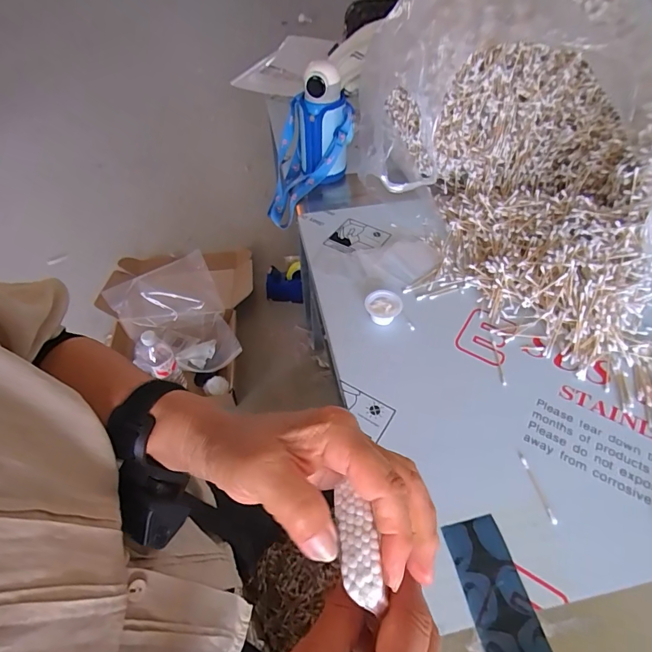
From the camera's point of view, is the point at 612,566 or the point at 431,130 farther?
the point at 431,130

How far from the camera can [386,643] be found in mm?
194

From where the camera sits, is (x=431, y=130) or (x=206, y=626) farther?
(x=431, y=130)

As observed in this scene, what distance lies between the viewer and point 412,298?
646 millimetres

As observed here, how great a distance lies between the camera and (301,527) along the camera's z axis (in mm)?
186

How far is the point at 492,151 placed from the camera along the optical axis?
0.75m

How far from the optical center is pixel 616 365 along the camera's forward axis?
559 mm

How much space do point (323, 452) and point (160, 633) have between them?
0.531 feet

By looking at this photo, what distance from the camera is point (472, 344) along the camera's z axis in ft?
1.94

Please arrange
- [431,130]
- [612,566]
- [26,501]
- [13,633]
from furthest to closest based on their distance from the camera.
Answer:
1. [431,130]
2. [612,566]
3. [26,501]
4. [13,633]

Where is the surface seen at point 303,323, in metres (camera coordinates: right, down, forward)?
(-0.065, -0.008, 1.216)

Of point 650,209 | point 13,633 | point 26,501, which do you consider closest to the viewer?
point 13,633

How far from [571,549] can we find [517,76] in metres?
0.73

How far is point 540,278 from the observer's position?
2.011 feet

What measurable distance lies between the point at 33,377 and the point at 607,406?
60.7 cm

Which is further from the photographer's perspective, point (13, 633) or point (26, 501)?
point (26, 501)

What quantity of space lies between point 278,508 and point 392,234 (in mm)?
632

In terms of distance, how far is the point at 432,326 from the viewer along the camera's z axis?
61.0cm

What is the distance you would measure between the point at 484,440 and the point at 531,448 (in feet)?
0.18

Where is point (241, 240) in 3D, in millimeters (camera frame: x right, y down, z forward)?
(-302, -306, 1471)

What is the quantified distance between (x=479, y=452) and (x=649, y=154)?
1.580 feet

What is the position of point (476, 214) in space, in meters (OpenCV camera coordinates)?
(0.266, -0.196, 0.726)

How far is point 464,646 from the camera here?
0.38m
